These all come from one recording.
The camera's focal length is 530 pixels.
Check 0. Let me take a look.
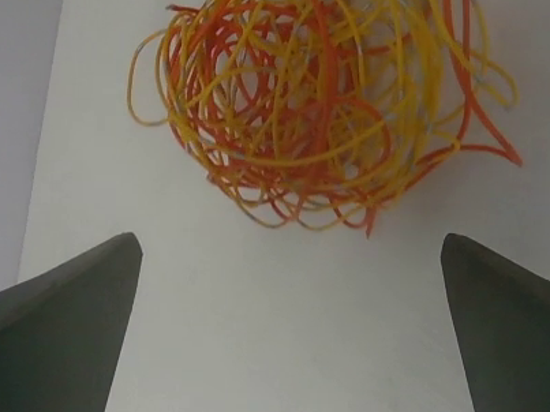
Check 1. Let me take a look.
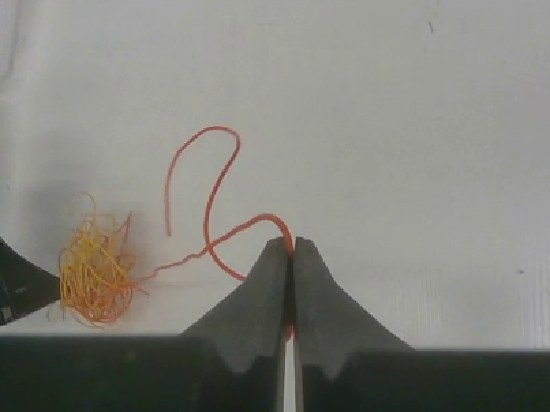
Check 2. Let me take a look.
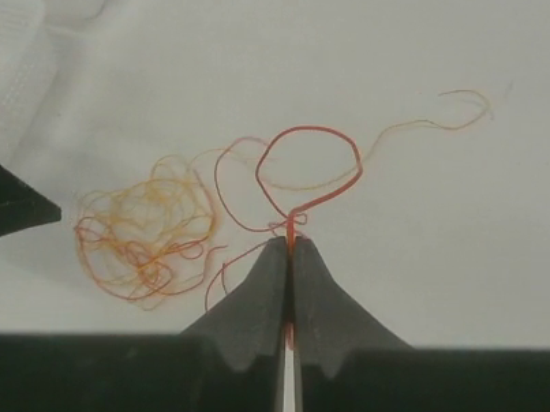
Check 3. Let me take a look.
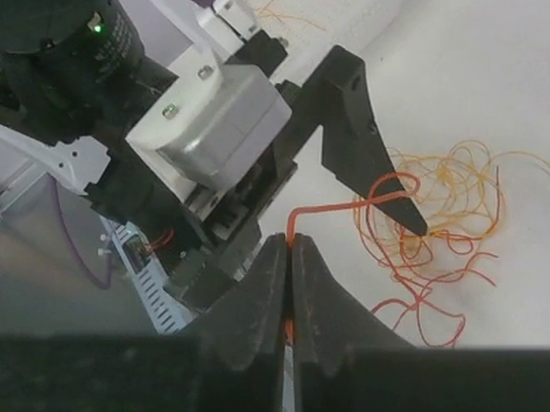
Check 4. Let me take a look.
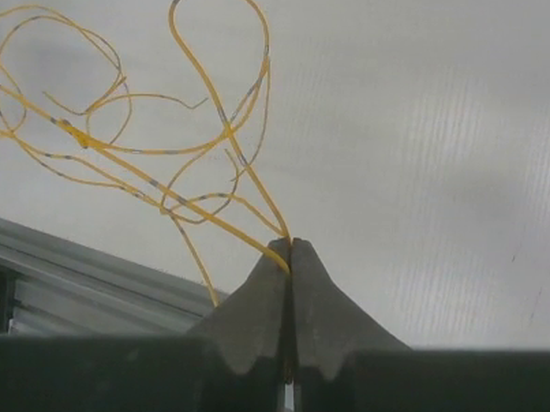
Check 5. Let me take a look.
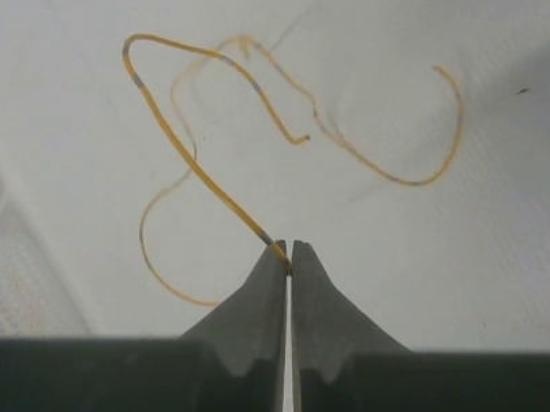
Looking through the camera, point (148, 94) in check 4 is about 18.2 inches away.
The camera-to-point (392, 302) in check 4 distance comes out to 15.6 inches.
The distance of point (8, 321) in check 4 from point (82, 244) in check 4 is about 5.3 inches.
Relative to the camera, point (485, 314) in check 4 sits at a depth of 14.5 inches.
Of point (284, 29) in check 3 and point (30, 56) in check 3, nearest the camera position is point (30, 56) in check 3.
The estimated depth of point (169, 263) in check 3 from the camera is 26.9 inches.
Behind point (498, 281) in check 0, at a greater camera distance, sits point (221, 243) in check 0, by 6.1 inches.
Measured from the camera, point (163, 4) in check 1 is 24.9 inches away.
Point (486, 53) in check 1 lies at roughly 18.8 inches from the camera.
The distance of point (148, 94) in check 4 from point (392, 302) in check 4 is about 10.5 inches.
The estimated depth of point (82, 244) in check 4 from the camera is 20.3 inches.
